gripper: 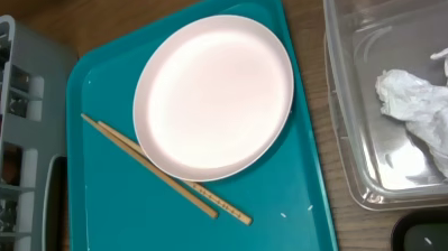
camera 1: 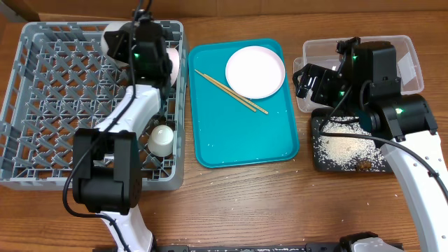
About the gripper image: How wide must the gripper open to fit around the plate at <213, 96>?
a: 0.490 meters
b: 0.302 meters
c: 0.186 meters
c
